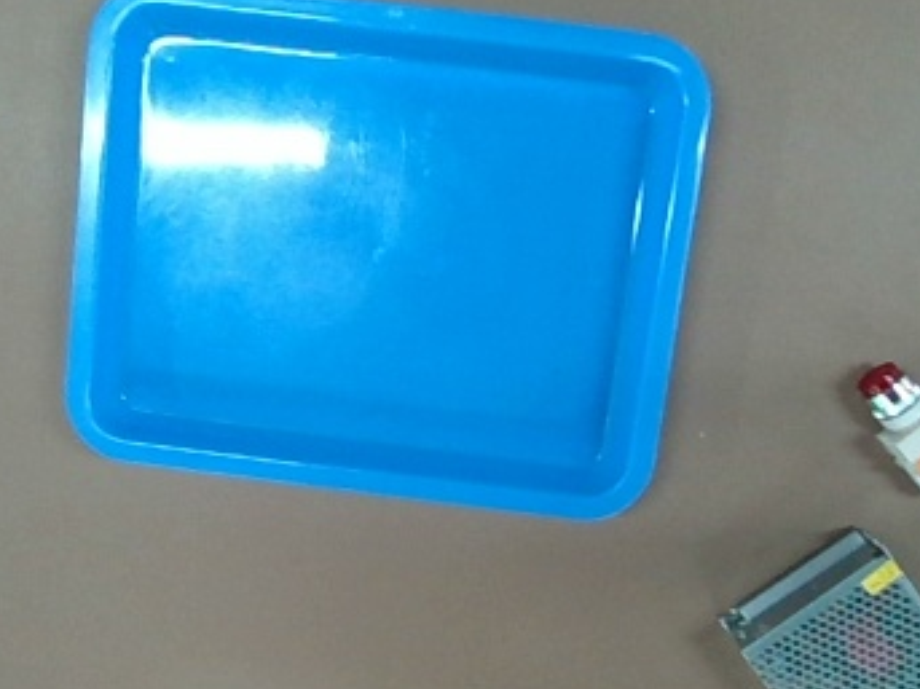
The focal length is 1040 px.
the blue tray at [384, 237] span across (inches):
13.0
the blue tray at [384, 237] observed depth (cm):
59.0
